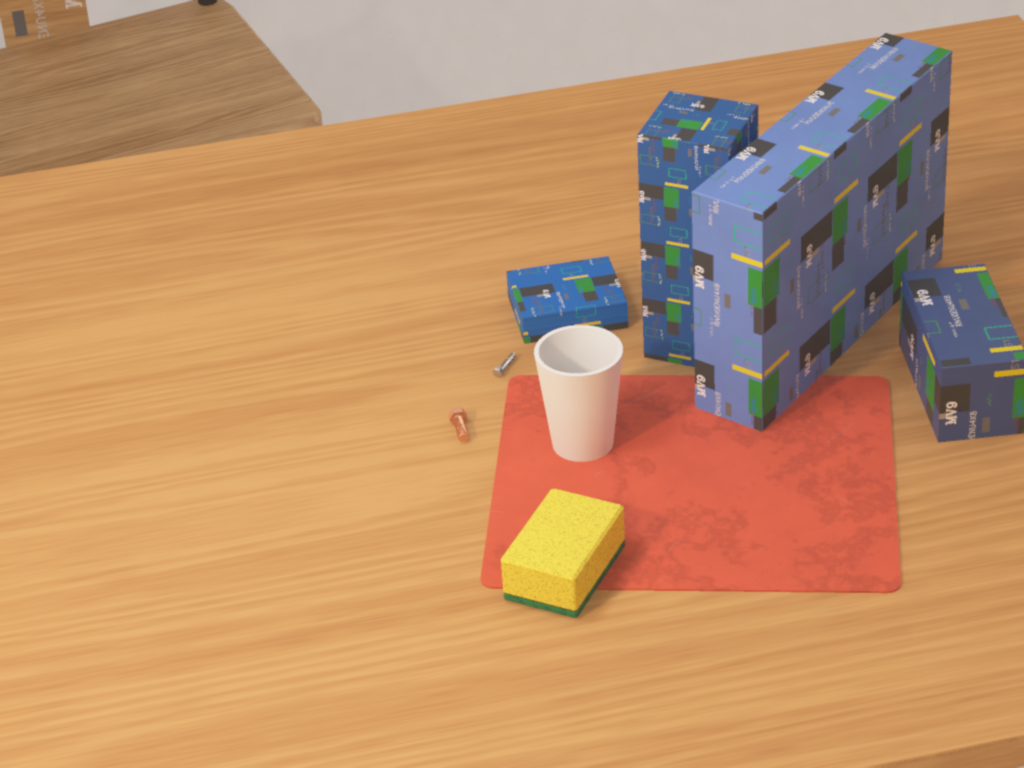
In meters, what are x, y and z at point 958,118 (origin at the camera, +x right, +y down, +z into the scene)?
(0.401, -0.238, 2.330)

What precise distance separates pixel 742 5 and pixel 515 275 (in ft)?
8.36

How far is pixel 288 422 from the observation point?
6.588 feet

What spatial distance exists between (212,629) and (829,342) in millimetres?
536

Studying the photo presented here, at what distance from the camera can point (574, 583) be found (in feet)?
5.84

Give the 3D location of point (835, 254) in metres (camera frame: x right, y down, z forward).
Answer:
(0.245, -0.098, 1.969)

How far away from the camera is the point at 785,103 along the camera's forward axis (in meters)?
2.37

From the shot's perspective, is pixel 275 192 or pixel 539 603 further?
pixel 275 192

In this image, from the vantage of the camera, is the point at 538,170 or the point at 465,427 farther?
the point at 538,170

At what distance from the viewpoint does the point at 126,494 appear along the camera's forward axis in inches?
76.56

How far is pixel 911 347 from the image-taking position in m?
2.00

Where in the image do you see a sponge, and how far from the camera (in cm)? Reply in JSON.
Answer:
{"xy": [563, 553], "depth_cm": 179.8}

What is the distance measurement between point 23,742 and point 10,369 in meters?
0.44

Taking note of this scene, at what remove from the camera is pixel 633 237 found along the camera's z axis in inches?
86.53

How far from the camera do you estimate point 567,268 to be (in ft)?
6.94

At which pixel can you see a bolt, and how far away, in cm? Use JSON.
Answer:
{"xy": [459, 422], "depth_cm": 197.9}

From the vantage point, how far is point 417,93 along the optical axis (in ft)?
14.32

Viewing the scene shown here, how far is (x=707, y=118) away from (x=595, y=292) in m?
0.20

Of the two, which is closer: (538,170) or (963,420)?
(963,420)
